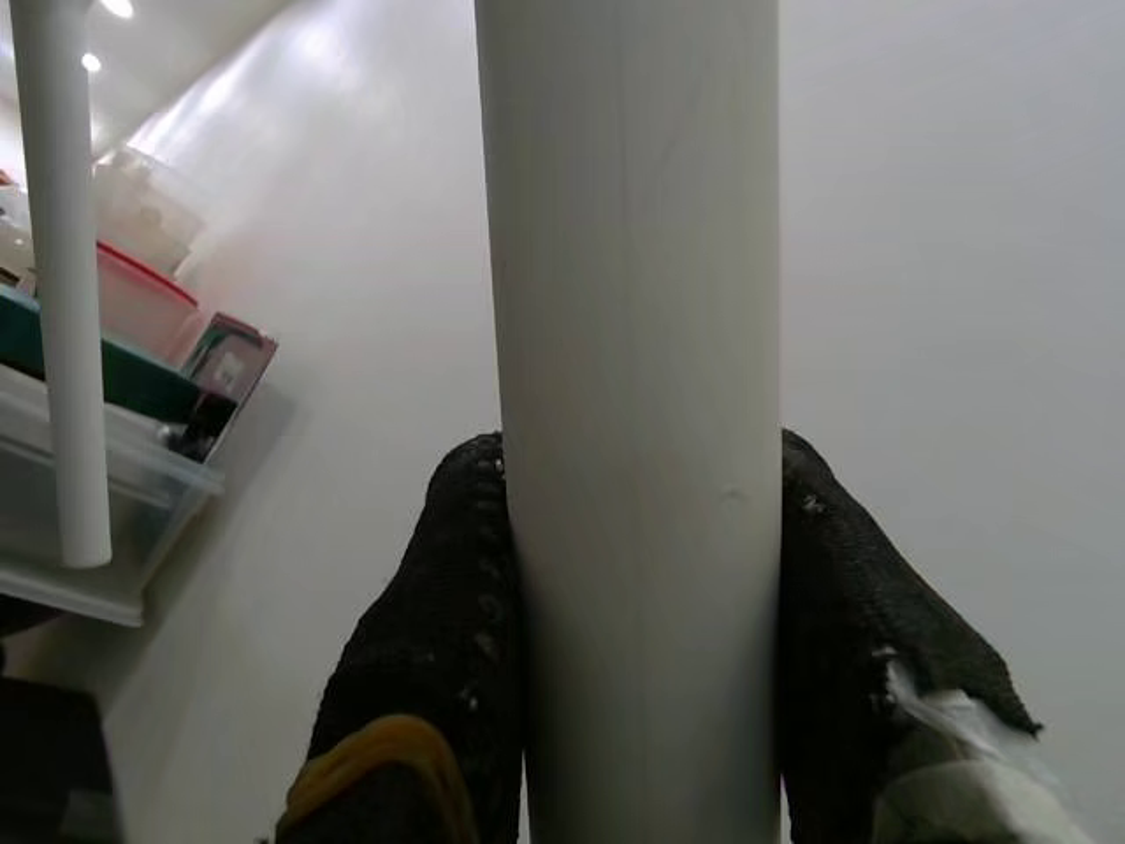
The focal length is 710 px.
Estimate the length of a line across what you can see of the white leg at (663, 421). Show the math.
Real size ~ 2.7 cm
Opposite edges: (503, 422), (777, 421)
Size in pixels = sqrt((777 - 503)**2 + (422 - 421)**2) = 274 px
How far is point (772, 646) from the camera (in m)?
0.072
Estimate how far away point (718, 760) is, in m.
0.068
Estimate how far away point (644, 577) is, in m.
0.064
